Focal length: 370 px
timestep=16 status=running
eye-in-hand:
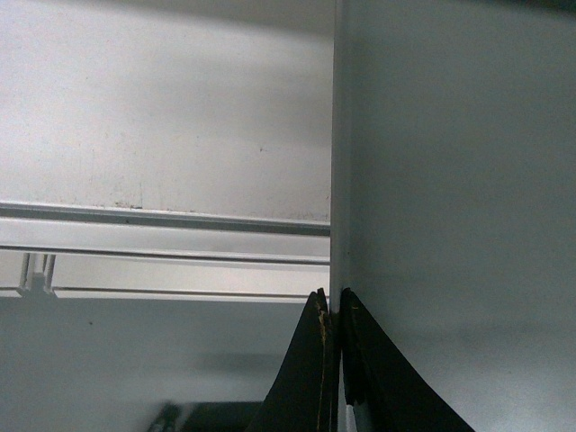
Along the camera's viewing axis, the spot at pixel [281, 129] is 23 cm out.
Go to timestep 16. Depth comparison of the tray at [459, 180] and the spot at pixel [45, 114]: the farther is the spot at pixel [45, 114].
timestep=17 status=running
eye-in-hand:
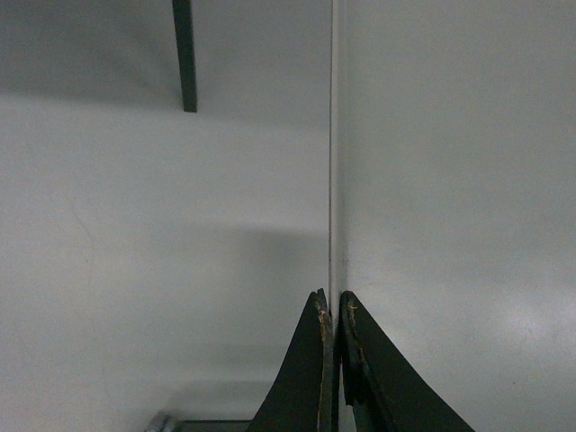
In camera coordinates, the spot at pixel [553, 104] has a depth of 40 cm.
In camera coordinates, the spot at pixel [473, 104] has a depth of 37 cm.
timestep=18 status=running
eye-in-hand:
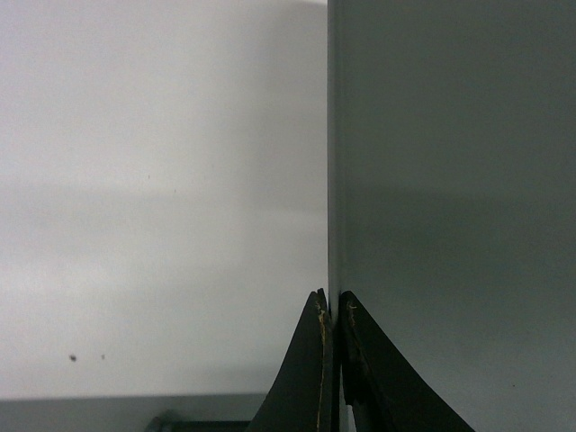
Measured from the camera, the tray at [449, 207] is 12 cm away.
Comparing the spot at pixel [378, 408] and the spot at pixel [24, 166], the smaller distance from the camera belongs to the spot at pixel [378, 408].
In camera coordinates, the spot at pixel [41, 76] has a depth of 21 cm.
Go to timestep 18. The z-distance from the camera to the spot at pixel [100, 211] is 20 cm.
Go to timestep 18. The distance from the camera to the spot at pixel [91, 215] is 20 cm.
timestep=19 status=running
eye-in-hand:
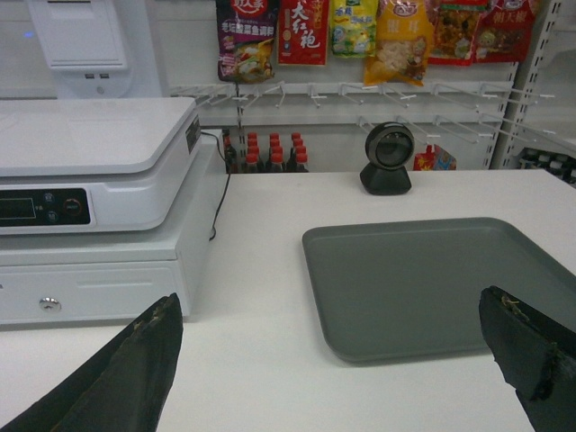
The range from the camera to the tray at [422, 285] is 48 cm.
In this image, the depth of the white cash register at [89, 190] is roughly 34 cm.
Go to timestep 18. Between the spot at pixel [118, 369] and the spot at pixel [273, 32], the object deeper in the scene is the spot at pixel [273, 32].
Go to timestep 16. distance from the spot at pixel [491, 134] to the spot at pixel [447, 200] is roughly 3 cm
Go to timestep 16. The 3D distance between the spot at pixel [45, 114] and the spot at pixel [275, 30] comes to 15 cm.
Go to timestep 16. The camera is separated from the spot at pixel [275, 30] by 24 cm.
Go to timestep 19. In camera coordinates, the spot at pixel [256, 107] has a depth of 115 cm.
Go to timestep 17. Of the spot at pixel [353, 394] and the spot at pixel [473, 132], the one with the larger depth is the spot at pixel [473, 132].
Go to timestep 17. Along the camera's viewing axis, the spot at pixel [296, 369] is 7 cm out.
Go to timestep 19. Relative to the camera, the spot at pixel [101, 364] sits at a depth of 7 cm.
